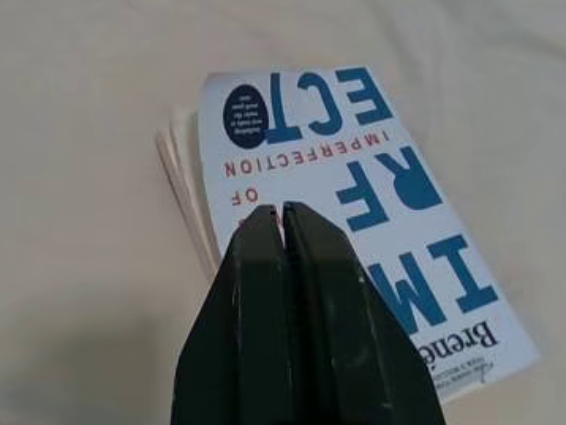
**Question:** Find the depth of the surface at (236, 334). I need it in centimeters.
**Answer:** It's about 7.6 cm away.

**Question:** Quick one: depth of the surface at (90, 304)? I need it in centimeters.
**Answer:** I'd say 34.8 cm.

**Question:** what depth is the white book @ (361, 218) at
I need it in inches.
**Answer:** 13.8 in from the camera.

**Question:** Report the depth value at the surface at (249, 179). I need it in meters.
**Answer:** 0.338 m.

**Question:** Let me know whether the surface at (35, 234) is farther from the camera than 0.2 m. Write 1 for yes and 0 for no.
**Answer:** 1

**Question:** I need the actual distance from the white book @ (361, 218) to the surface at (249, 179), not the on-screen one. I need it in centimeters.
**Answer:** Somewhere around 6.5 cm.

